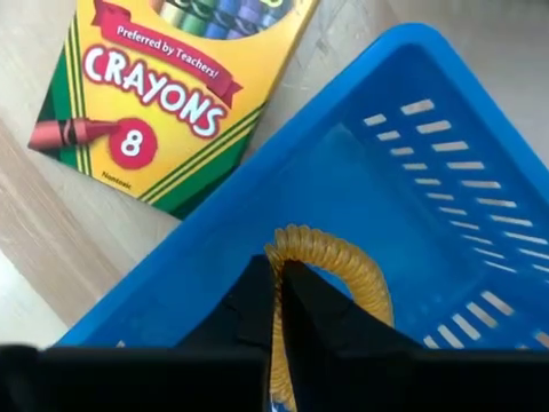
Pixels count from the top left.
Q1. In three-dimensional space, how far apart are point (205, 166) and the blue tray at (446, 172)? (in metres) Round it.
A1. Close to 0.08 metres.

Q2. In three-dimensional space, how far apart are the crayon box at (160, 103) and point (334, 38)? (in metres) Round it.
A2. Close to 0.07 metres.

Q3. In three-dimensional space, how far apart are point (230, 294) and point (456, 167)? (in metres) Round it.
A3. Close to 0.07 metres.

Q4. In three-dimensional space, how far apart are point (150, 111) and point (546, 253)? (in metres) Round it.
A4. Close to 0.13 metres.

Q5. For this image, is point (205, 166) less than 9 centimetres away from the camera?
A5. No

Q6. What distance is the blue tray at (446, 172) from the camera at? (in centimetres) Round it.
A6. 11 centimetres.

